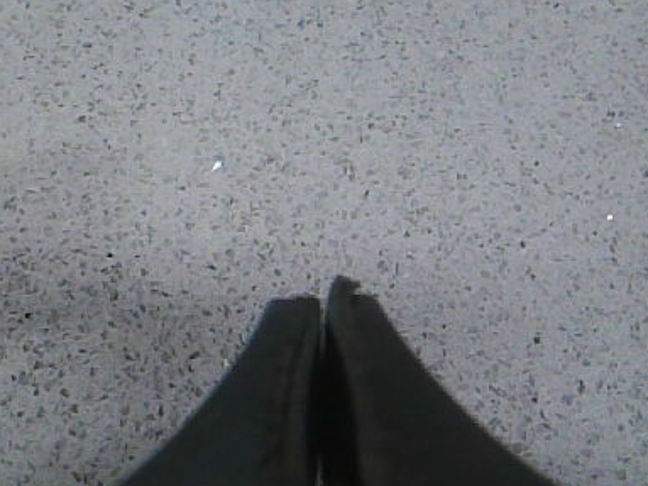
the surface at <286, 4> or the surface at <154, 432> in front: surface at <154, 432>
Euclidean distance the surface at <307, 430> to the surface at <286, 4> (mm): 249
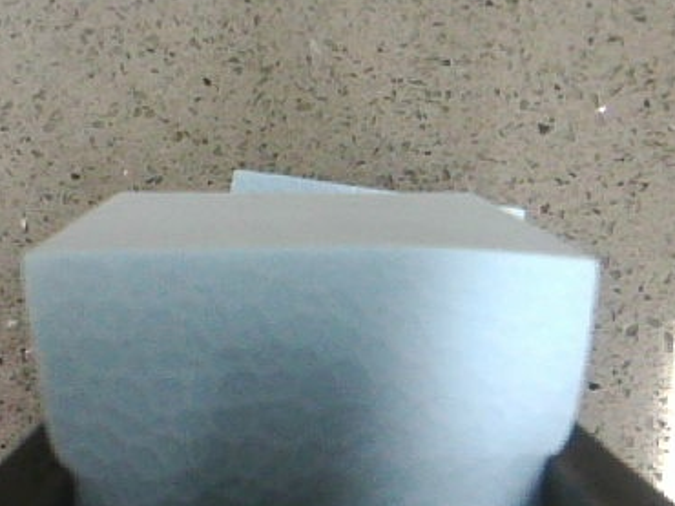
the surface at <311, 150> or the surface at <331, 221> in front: surface at <331, 221>
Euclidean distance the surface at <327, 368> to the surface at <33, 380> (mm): 175
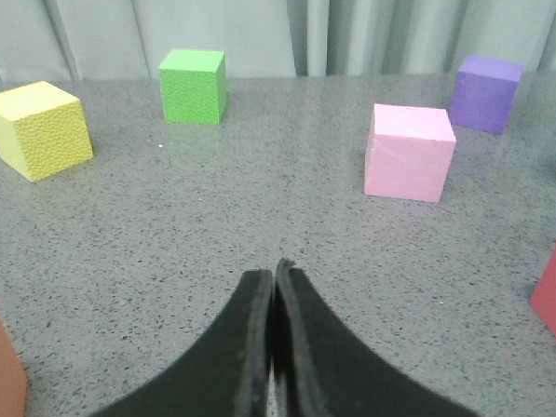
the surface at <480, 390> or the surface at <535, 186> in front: surface at <480, 390>
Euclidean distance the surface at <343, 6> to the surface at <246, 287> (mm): 584
